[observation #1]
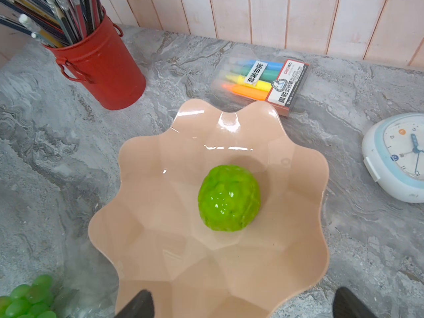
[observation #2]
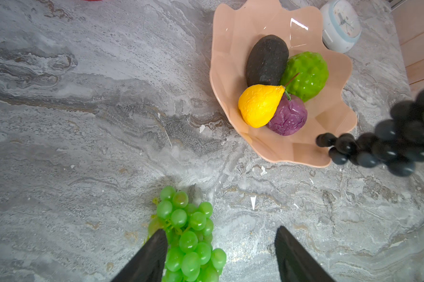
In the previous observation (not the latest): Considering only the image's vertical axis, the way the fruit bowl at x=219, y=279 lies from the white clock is down.
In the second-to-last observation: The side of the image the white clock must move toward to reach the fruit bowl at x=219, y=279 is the left.
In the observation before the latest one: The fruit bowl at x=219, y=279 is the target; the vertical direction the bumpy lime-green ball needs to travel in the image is down.
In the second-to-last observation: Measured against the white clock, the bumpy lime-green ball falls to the left in the image.
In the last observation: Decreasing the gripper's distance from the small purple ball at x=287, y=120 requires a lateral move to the right.
